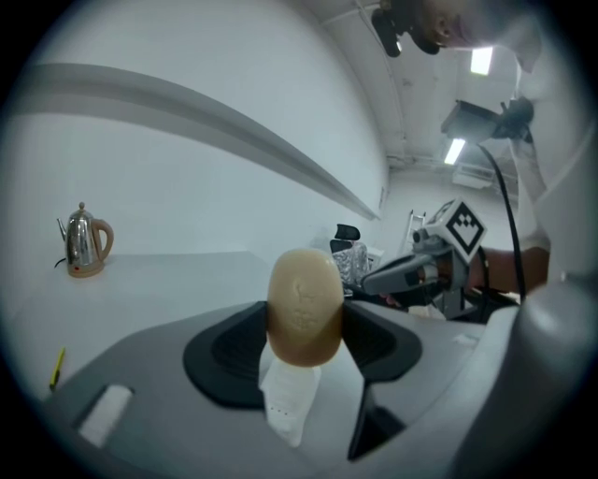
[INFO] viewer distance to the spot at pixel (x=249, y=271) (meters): 0.631
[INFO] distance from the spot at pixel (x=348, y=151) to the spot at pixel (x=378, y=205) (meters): 2.261
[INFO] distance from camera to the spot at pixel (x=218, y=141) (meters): 0.588
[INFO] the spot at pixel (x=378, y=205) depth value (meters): 3.141
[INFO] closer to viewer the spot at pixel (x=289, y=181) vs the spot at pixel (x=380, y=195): spot at pixel (x=289, y=181)
